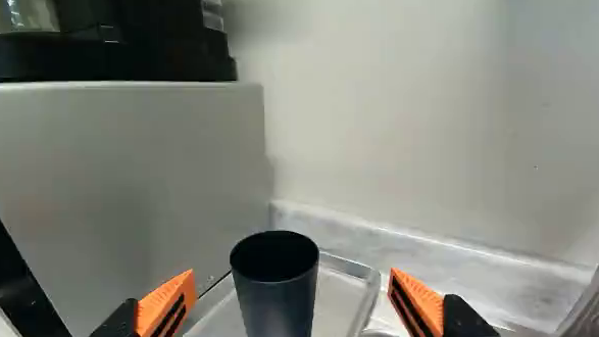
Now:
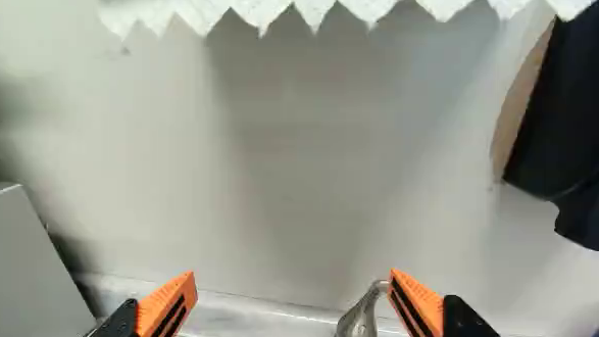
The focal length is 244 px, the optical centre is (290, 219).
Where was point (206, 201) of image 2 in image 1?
[431, 113]
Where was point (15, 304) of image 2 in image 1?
[239, 191]
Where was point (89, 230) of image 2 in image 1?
[281, 150]
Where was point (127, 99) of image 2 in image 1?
[381, 1]
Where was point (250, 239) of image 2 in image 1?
[469, 159]
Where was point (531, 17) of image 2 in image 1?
out of view
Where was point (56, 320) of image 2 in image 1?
[253, 220]
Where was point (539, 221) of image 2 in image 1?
out of view
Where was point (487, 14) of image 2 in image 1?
out of view
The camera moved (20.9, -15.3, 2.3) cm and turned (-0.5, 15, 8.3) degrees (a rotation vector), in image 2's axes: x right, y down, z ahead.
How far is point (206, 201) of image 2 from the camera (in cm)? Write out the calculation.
Same point in image 1: (431, 113)
Lens distortion: small
With the camera's turn undone = (431, 113) rotated by (0.5, -15, -8.3) degrees = (341, 108)
Disparity in x = 341 − 206 = 135 px
Pixels from centre = 341 − 290 = 51 px
Depth = (focal length × move right − pixels from centre × move ahead) ÷ disparity = (244 × 20.9 − 51 × 2.3) ÷ 135 = (5099.6 − 117.3) ÷ 135 = 4982.3 ÷ 135 = 36.9 cm
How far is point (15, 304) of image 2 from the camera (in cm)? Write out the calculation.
Same point in image 1: (239, 191)
Lens distortion: too large to triangulate
Depth ≈ 34.2 cm
